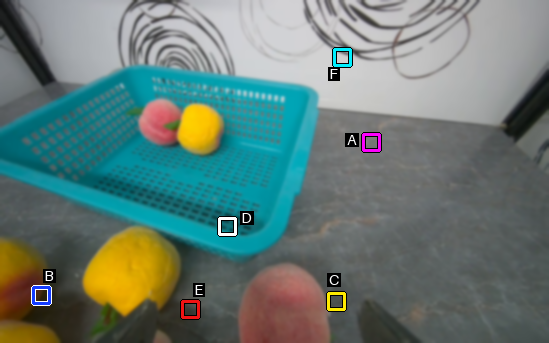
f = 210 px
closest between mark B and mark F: mark B
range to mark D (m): 0.27
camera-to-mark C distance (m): 0.22
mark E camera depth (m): 0.21
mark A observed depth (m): 0.41
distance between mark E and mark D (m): 0.09
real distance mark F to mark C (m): 0.44
